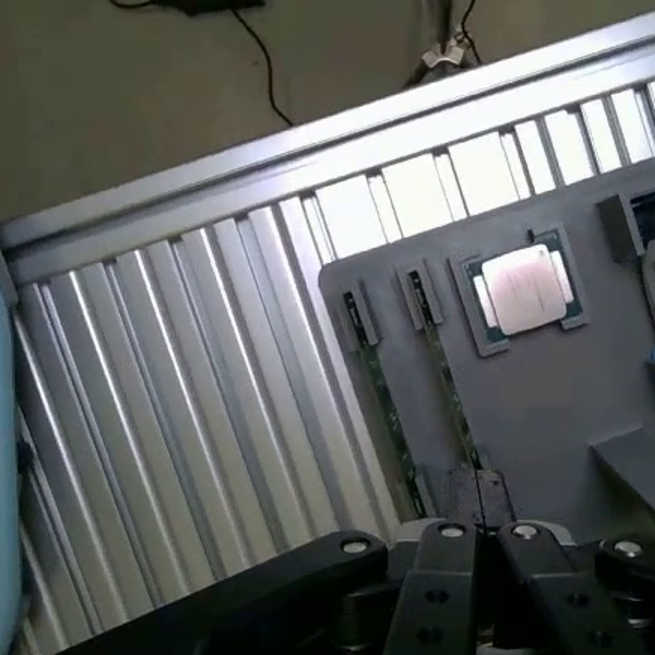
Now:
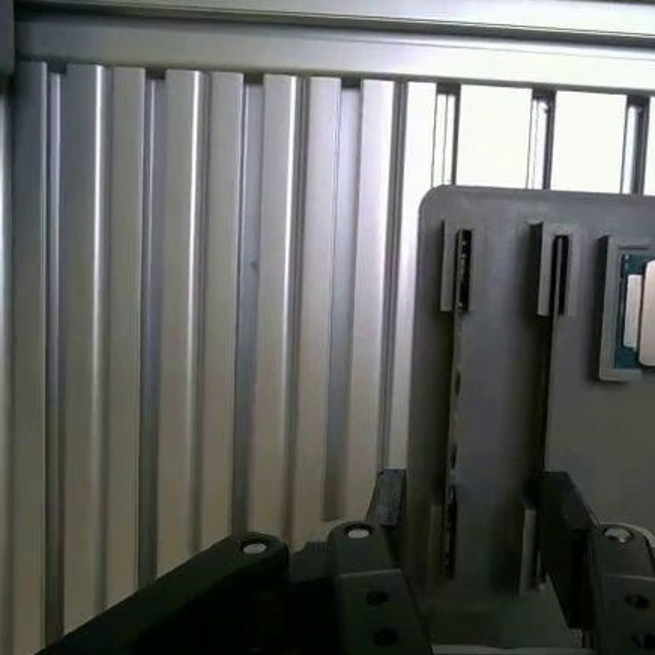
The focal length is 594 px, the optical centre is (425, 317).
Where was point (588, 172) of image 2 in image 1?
[424, 214]
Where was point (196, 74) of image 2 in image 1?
[135, 252]
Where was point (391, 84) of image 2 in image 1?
[268, 208]
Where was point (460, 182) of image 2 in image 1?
[339, 256]
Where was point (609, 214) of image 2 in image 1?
[444, 241]
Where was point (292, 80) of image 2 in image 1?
[201, 231]
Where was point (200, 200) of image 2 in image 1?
[170, 335]
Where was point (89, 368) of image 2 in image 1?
[139, 477]
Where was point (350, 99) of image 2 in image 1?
[246, 228]
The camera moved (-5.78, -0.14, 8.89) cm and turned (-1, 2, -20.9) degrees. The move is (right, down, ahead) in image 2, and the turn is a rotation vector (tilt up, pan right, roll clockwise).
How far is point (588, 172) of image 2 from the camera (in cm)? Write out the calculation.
In image 1: (424, 214)
Lens distortion: small
Corrected for the turn = (424, 214) rotated by (1, -2, 20.9) degrees = (442, 206)
Shift in x = 442 - 588 = -146 px
Pixels from centre = 442 - 425 = 17 px
Depth = (focal length * move right - pixels from centre * move ahead) / shift = (594 * (-5.78) - 17 * 8.89) / (-146) = (-3433.32 - 151.13) / (-146) = -3584.45 / (-146) = 24.6 cm
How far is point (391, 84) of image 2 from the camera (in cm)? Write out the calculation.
In image 1: (268, 208)
Lens distortion: small
Corrected for the turn = (268, 208) rotated by (1, -2, 20.9) degrees = (297, 143)
Shift in x = 297 - 391 = -94 px
Pixels from centre = 297 - 425 = -128 px
Depth = (focal length * move right - pixels from centre * move ahead) / shift = (594 * (-5.78) - (-128) * 8.89) / (-94) = (-3433.32 - (-1137.92)) / (-94) = -2295.4 / (-94) = 24.4 cm
